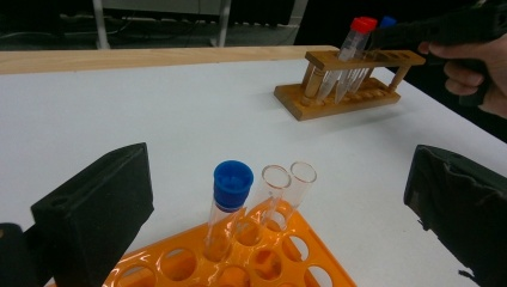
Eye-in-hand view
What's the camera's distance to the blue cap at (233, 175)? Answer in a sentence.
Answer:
Relative to the camera, the blue cap at (233, 175) sits at a depth of 11.0 cm.
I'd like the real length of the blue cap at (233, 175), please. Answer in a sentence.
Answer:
Judging from the image, the blue cap at (233, 175) is about 2.1 cm long.
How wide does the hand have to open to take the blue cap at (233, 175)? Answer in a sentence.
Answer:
The blue cap at (233, 175) is roughly 1.4 cm across.
